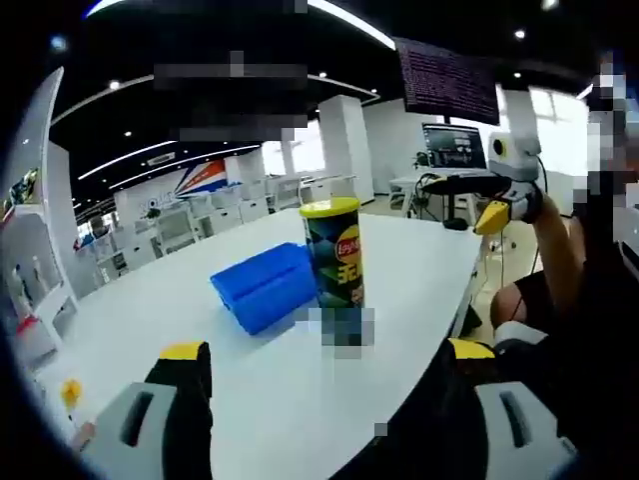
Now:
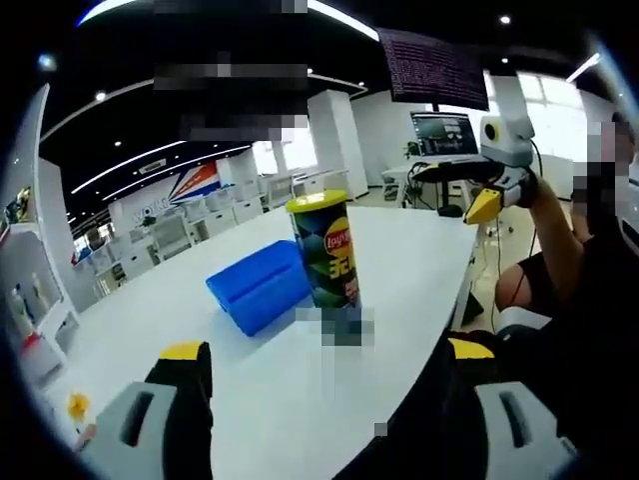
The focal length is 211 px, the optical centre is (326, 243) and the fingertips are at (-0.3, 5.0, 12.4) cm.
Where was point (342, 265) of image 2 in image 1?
[350, 272]
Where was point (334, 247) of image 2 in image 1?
[345, 254]
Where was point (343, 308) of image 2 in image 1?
[346, 309]
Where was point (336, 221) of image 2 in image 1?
[348, 229]
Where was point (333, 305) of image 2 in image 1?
[337, 307]
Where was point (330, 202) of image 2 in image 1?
[344, 210]
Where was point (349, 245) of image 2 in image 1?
[358, 252]
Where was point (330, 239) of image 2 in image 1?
[342, 246]
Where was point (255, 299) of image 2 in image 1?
[259, 299]
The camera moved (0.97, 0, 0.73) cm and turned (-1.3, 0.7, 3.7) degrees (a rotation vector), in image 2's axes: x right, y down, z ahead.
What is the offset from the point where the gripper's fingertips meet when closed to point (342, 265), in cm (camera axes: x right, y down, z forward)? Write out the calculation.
Same point in image 1: (350, 272)
Lens distortion: small
Corrected for the turn = (350, 272) rotated by (1.3, -0.7, -3.7) degrees = (349, 266)
Disparity in x = 349 - 342 = 7 px, too small to triangulate
Estimated depth: about 24.1 cm
Right of the camera = (x - centre x) * depth / focal length = (342 - 326) * 24.1 / 211 = 1.8 cm
Down from the camera = (y - centre y) * depth / focal length = (265 - 243) * 24.1 / 211 = 2.5 cm
Offset = (right, down, depth) - fingertips = (1.8, 2.5, 24.1) - (-0.3, 5.0, 12.4) = (2.1, -2.5, 11.7) cm
Would the fingertips close on that exact spot? no
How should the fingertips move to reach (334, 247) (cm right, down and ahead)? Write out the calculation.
Same point in image 1: (345, 254)
Lens distortion: small
Corrected for the turn = (345, 254) rotated by (1.3, -0.7, -3.7) degrees = (343, 248)
Disparity in x = 343 - 334 = 9 px, too small to triangulate
Estimated depth: about 23.0 cm
Right of the camera = (x - centre x) * depth / focal length = (334 - 326) * 23.0 / 211 = 0.9 cm
Down from the camera = (y - centre y) * depth / focal length = (247 - 243) * 23.0 / 211 = 0.4 cm
Offset = (right, down, depth) - fingertips = (0.9, 0.4, 23.0) - (-0.3, 5.0, 12.4) = (1.2, -4.6, 10.6) cm
Would the fingertips close on that exact spot? no
